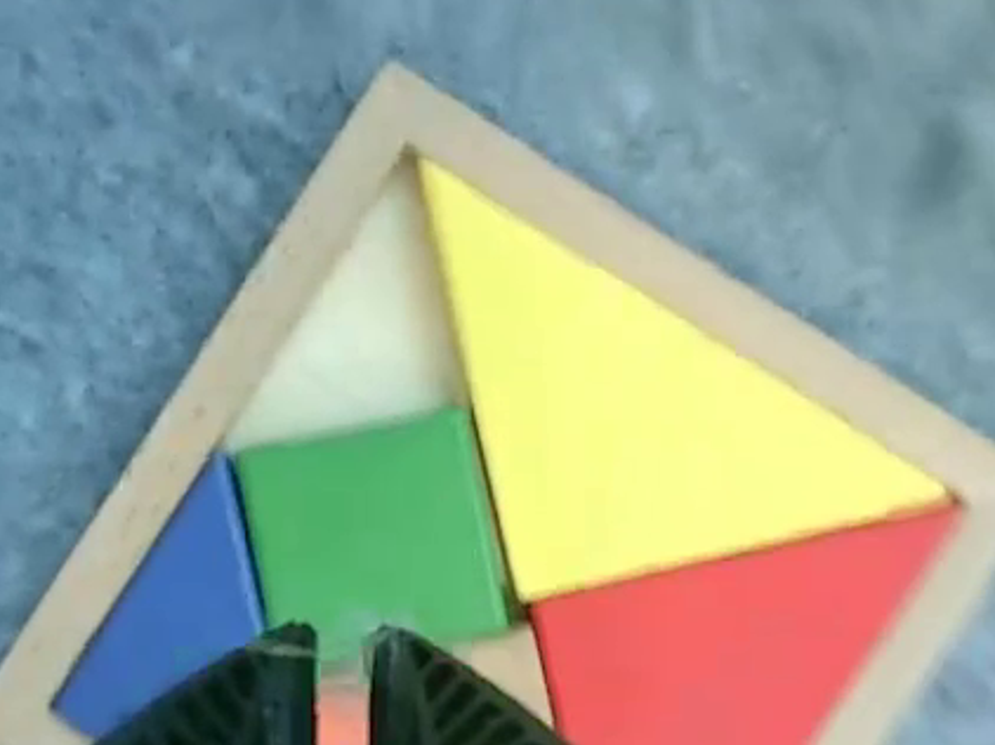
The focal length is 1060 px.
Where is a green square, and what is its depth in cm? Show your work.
Location: (371, 522)
Edges: (257, 565), (490, 518)
Apparent size = sqrt((490 - 257)^2 + (565 - 518)^2) = 238 px
Actual size ≈ 3.6 cm
Distance from the camera = focal length * actual size / apparent size = 1060 * 3.6 / 238 = 16.0 cm
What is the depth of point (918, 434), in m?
0.16
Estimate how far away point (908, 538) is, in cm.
16.3
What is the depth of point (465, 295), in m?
0.16
